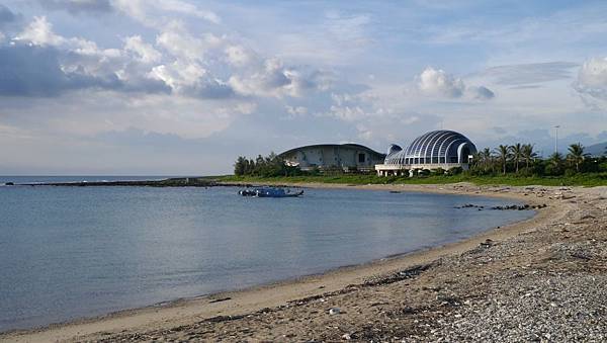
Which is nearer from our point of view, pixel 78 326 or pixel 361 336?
pixel 361 336

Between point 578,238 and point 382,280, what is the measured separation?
10.1m

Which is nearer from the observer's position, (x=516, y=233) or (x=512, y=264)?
(x=512, y=264)

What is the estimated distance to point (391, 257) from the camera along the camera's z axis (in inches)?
989

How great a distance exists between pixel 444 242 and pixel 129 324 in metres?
20.2

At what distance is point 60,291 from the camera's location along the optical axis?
18328 millimetres

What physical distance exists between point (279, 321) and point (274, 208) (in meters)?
53.0

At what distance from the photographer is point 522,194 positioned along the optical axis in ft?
242

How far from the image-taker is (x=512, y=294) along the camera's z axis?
41.0 feet

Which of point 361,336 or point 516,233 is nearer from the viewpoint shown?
point 361,336

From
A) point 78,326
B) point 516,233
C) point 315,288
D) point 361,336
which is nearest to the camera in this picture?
point 361,336

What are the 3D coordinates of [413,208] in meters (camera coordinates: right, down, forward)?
(10.43, 3.56, 59.38)

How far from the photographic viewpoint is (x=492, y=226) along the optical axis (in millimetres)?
38969

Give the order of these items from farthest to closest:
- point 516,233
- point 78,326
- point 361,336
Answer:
point 516,233 > point 78,326 > point 361,336

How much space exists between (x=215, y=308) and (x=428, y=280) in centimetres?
546

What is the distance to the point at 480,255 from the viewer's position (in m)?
21.3

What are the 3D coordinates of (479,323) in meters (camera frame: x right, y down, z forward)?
(2.85, 2.46, 10.13)

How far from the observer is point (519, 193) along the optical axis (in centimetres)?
7556

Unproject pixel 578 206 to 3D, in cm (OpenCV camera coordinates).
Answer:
(2070, 267, 4706)

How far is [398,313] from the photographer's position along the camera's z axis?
38.0 feet

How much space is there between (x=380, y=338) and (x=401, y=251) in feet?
58.5

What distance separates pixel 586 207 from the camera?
4478 centimetres

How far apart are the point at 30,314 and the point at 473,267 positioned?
11954 millimetres
